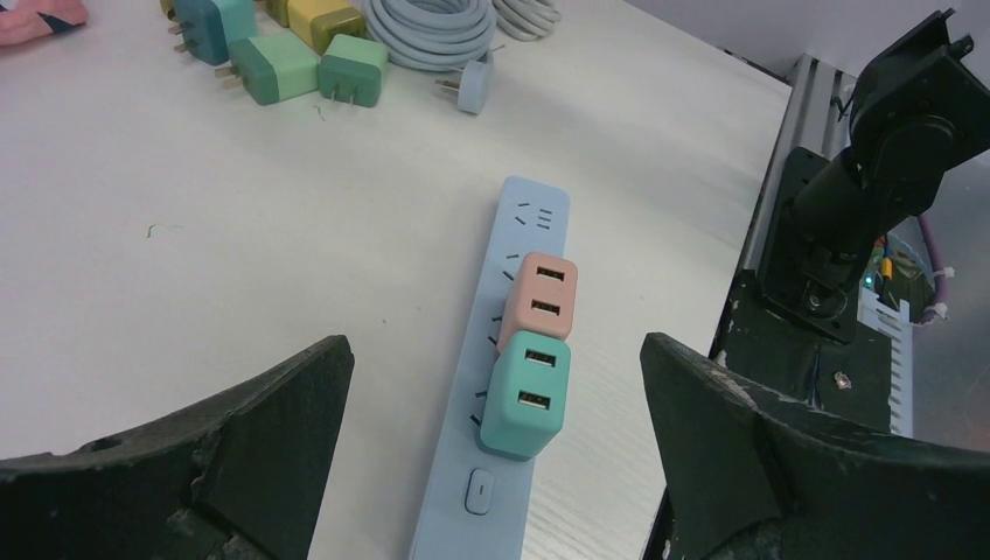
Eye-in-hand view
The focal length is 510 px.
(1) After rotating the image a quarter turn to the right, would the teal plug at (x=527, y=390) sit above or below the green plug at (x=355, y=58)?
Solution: below
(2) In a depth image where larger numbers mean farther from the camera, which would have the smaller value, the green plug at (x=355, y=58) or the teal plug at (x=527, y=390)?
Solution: the teal plug
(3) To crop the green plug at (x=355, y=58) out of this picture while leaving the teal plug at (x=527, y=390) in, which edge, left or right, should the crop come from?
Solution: left
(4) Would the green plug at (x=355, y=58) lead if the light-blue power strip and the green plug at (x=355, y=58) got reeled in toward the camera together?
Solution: no
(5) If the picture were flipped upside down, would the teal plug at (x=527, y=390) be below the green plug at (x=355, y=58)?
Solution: no
